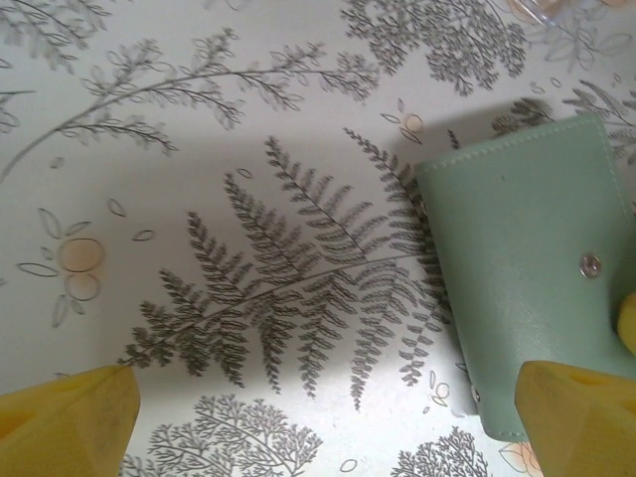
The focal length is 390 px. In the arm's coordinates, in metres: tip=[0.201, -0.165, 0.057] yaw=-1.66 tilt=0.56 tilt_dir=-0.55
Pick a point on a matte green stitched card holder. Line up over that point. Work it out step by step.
Matte green stitched card holder: pixel (533, 226)
Where the gripper would land: (294, 342)
Gap right in the picture ≈ 0.081 m
Gap up in the picture ≈ 0.039 m
Picture right, in the arm's axes = (cos(yaw), sin(yaw)) = (cos(-1.66), sin(-1.66)) = (-0.089, -0.996)
Picture up, in the arm's axes = (-sin(yaw), cos(yaw)) = (0.996, -0.089)
Move = gap right × picture right + gap up × picture up = 0.081 × (-0.089, -0.996) + 0.039 × (0.996, -0.089) = (0.032, -0.084) m
Goal = tip + move = (0.201, -0.165) + (0.032, -0.084) = (0.233, -0.249) m
Length of the move = √(0.032² + (-0.084)²) = 0.090 m
Lined up already (within 0.02 m)? 0.090 ≥ 0.02, so no
